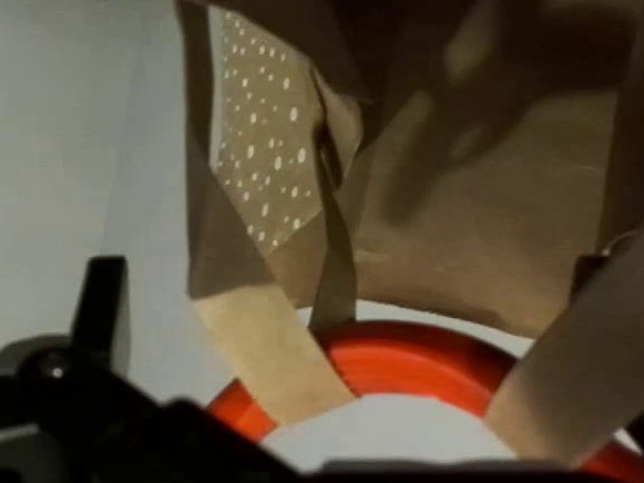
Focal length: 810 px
Quick check: how far is the surface at (208,421) from the surface at (172,164)? Give it in cm. Answer in a sentence. Between the surface at (208,421) and the surface at (172,164), the distance is 107.7 centimetres.
Quick check: how far is the surface at (371,439) from the surface at (47,124)? Give it in cm. Answer in a sentence. Between the surface at (371,439) and the surface at (47,124), the distance is 88.8 centimetres.
Quick check: how far is the surface at (151,88) from the surface at (423,425)? Give it in cm. Answer in a sentence. Between the surface at (151,88) and the surface at (423,425), the distance is 87.5 centimetres.
depth of the surface at (371,439)
Give it in cm. Answer in a sentence. The surface at (371,439) is at a depth of 65.5 centimetres.
Estimate the camera's range to the surface at (151,88). Give it in cm. Answer in a sentence. The surface at (151,88) has a depth from the camera of 131.2 centimetres.
Pick the nearer of the surface at (82,119) and the surface at (208,421). Answer in a sentence. Of the two, the surface at (82,119) and the surface at (208,421), the one nearest the camera is the surface at (208,421).
